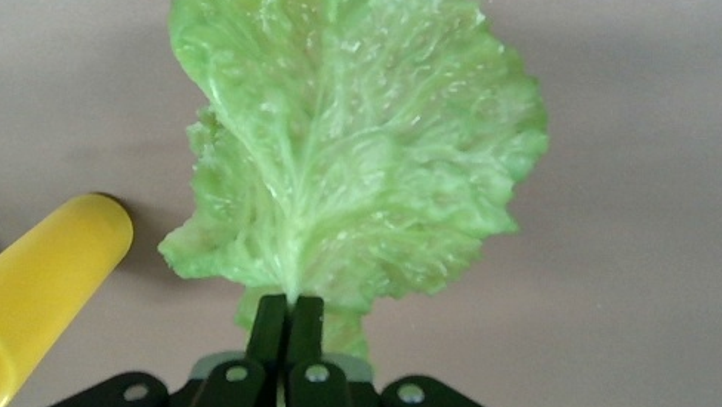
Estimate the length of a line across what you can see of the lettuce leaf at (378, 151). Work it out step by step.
True size: about 9.9 cm
Edges: (191, 144), (535, 158)
Apparent size = sqrt((535 - 191)^2 + (158 - 144)^2) = 344 px
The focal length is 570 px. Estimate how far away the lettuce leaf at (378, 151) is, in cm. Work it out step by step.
Distance = focal length * true size / apparent size = 570 * 9.9 / 344 = 16.4 cm
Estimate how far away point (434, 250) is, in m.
0.17
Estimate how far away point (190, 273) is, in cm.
17.2
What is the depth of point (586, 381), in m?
0.37
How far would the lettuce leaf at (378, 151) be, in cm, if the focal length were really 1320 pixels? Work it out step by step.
Distance = focal length * true size / apparent size = 1320 * 9.9 / 344 = 38.0 cm
